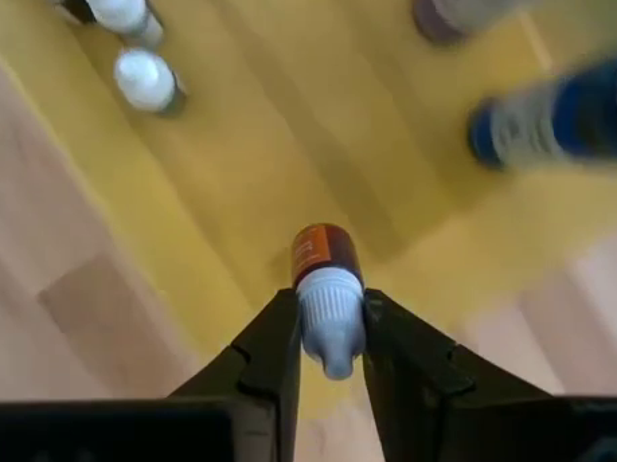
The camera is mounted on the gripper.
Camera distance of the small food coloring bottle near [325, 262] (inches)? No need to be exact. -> 5 inches
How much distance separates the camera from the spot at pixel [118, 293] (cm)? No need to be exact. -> 20 centimeters
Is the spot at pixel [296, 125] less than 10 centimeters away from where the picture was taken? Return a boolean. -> False
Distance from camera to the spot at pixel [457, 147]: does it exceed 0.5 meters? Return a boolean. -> False
